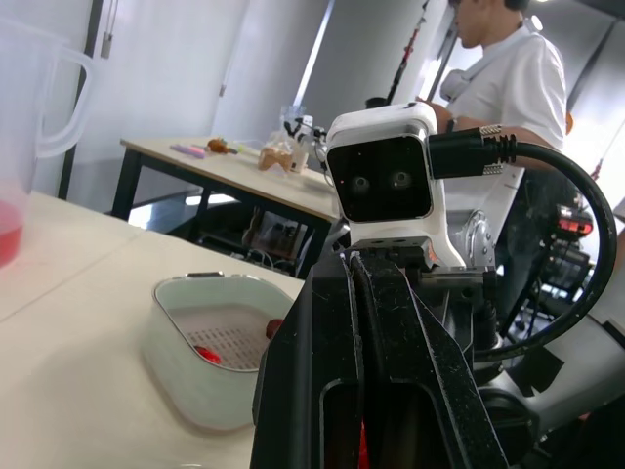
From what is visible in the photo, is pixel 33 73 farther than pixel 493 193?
No

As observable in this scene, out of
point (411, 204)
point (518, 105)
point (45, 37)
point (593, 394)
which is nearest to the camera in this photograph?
point (411, 204)

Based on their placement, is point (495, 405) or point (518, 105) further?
point (518, 105)

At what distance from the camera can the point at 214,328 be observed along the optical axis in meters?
0.407

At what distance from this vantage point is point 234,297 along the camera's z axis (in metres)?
0.454

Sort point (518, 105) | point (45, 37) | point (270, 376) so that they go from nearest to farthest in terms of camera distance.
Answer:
point (270, 376) < point (45, 37) < point (518, 105)

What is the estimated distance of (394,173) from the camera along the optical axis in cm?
16.0

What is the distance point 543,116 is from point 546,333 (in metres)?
0.917

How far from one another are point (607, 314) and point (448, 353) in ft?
0.961

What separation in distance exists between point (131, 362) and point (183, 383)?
0.277 ft

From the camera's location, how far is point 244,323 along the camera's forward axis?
43.6 centimetres

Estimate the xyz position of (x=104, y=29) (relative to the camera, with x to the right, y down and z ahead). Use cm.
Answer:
(-61.0, -59.9, 110.5)

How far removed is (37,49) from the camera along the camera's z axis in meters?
0.391

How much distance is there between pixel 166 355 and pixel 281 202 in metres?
0.859

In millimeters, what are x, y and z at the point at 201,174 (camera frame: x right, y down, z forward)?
(-337, -184, 1159)

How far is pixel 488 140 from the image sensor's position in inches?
5.91

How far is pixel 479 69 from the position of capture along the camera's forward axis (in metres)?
0.968

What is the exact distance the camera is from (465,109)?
0.965 m

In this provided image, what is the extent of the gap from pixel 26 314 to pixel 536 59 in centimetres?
108.9

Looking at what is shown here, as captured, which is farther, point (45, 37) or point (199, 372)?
point (45, 37)

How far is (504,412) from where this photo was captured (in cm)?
29.0

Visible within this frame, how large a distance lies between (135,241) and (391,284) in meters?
0.627

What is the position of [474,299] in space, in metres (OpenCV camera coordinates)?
(0.066, 0.026, 0.157)
